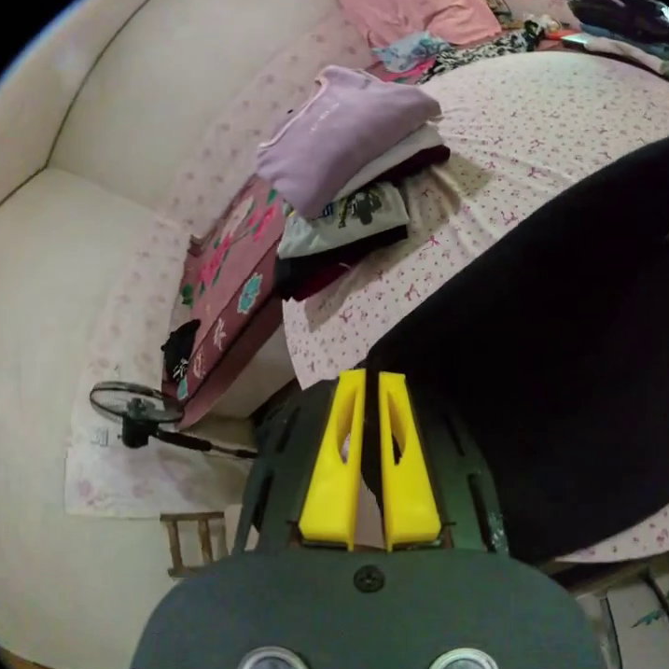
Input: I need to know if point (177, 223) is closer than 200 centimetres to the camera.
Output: no
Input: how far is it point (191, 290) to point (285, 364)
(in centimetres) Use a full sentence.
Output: Taking depth into account, point (191, 290) and point (285, 364) are 132.1 centimetres apart.
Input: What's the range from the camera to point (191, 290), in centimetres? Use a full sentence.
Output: From where the picture was taken, point (191, 290) is about 212.5 centimetres away.
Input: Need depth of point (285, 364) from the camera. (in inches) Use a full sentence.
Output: The distance from the camera to point (285, 364) is 56.2 inches.
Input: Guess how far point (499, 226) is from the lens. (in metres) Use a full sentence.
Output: The z-distance from the camera to point (499, 226) is 0.357 metres.
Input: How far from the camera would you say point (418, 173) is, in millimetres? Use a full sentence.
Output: Relative to the camera, point (418, 173) sits at a depth of 530 millimetres.
